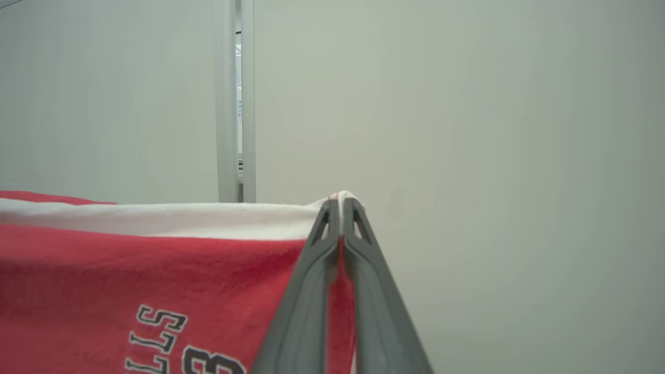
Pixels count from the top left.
distance camera to the spot at (544,104): 42.1 cm
sensor-to-spot at (122,33) distance: 53.3 cm
the spot at (293,74) range from camera: 49.0 cm
lens-to-spot at (333,85) distance: 48.0 cm
camera range to the spot at (612,324): 41.2 cm
depth to the spot at (374,33): 46.1 cm
